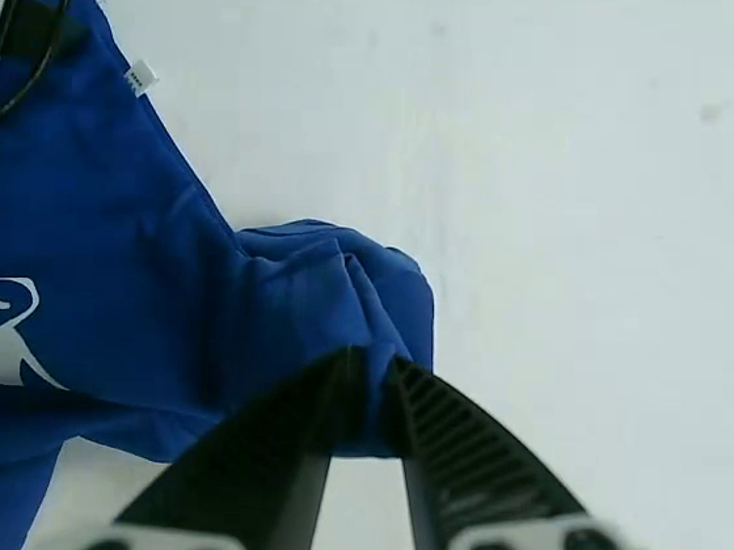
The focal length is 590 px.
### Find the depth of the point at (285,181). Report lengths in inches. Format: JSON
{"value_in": 11.3}

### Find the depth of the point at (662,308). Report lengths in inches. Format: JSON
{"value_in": 11.9}

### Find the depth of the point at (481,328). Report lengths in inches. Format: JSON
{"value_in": 11.2}

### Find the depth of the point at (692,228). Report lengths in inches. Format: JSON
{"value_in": 12.4}

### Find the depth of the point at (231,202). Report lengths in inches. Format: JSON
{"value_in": 11.1}

